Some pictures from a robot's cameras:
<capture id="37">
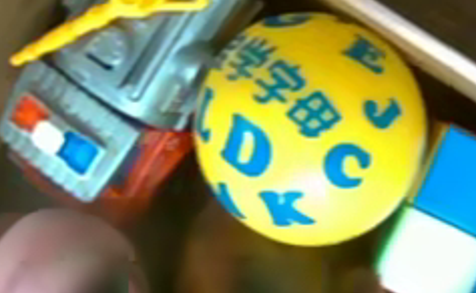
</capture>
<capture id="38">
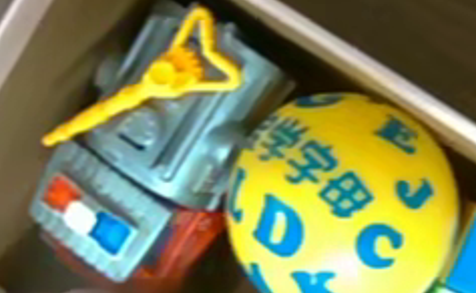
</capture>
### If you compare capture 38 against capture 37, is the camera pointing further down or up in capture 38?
Up.

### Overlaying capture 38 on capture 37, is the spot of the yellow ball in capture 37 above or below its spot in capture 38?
Above.

